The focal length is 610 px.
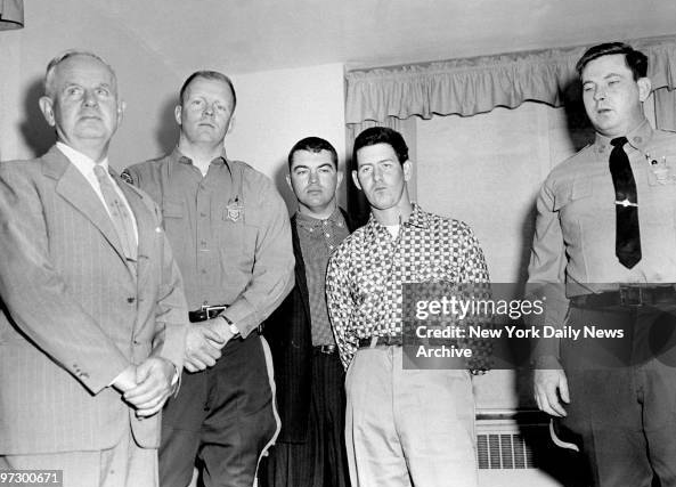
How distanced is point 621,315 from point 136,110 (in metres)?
3.18

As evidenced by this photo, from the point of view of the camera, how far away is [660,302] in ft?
6.58

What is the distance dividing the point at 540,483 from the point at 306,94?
120 inches

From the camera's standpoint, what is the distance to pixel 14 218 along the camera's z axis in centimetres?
156

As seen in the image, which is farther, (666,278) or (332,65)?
(332,65)

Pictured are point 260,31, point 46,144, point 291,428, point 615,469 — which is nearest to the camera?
point 615,469

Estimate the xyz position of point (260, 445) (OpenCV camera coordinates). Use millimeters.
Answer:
(-279, 726, 2205)

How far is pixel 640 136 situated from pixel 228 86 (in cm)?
156

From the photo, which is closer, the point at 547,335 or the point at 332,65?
the point at 547,335

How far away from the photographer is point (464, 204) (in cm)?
433

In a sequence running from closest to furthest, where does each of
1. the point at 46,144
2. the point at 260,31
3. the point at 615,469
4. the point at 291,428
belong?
the point at 615,469
the point at 291,428
the point at 46,144
the point at 260,31

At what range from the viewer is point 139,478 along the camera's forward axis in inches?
65.1

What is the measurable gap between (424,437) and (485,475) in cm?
201

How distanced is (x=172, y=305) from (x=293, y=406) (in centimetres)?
90

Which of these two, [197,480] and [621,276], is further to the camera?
[197,480]

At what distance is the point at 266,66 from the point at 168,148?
0.94 m

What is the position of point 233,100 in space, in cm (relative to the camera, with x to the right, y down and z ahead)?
(-42, -57, 247)

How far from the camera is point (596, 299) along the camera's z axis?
2.10 meters

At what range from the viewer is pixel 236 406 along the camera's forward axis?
7.08 feet

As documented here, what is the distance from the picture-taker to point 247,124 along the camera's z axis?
4.56 meters

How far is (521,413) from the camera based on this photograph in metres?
3.94

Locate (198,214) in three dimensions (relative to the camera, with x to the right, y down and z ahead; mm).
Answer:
(-529, -108, 2330)

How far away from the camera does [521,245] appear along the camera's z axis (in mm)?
4246
